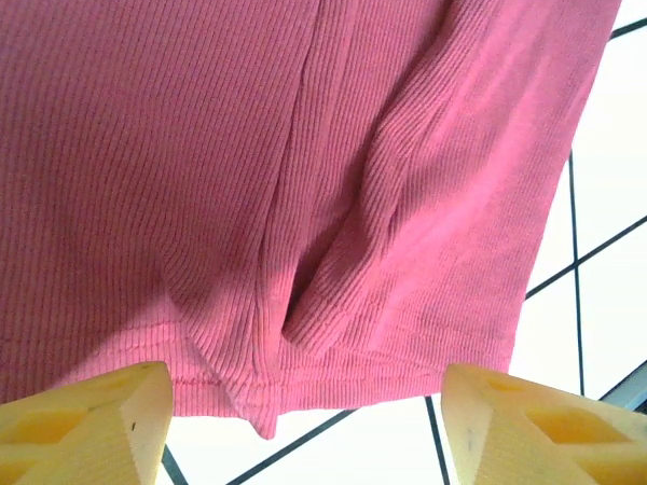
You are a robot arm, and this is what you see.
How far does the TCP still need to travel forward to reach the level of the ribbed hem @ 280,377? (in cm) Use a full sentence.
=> Looking down the gripper's axis, the fingertips are behind the ribbed hem @ 280,377 by 3 centimeters.
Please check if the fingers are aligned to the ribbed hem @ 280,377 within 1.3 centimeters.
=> Nope.
